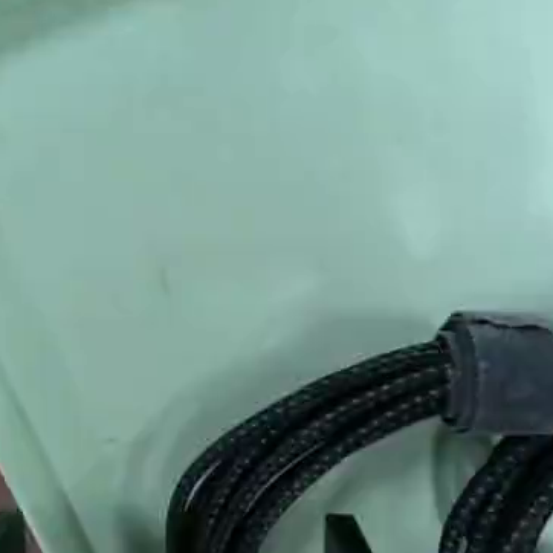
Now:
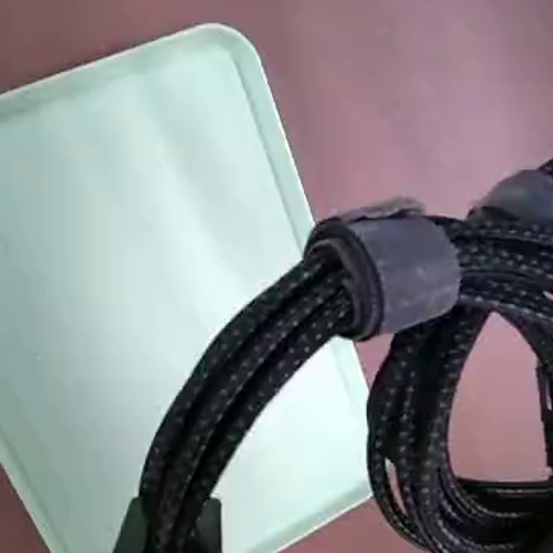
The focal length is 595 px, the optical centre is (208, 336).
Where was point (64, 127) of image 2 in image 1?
out of view
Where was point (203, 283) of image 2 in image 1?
out of view
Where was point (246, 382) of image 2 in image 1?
moved
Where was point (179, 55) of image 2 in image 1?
out of view
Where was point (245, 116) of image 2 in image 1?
out of view
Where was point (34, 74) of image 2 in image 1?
out of view
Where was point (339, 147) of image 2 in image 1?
out of view
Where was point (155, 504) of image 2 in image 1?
on the gripper
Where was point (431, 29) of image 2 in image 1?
out of view
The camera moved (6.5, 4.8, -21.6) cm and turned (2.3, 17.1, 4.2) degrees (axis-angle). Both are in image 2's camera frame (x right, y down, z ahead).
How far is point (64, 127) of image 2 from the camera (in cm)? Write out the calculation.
Same point in image 1: out of view, so can't triangulate
Depth by eye ~ 37.4 cm
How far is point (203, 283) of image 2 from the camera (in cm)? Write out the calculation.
Same point in image 1: out of view, so can't triangulate
Depth by eye ~ 42.0 cm
